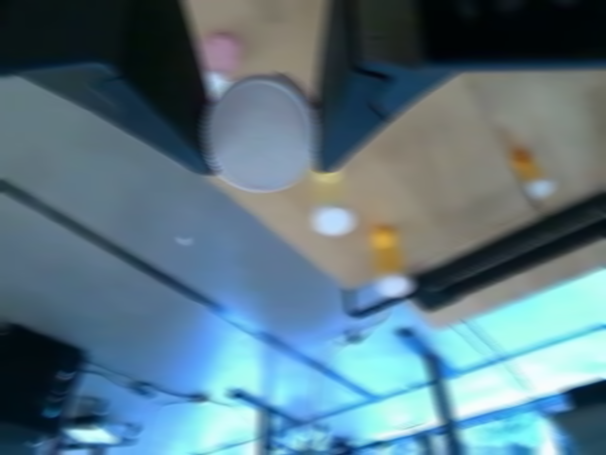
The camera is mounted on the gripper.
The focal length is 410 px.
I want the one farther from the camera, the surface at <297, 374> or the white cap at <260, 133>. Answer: The surface at <297, 374>
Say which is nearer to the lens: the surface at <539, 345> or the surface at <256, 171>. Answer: The surface at <256, 171>
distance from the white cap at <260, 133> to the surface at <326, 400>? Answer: 3.27 m
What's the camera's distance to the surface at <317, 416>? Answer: 3.27 m
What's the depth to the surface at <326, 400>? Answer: 3.08 m
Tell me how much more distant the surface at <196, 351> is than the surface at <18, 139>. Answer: 1.12 m
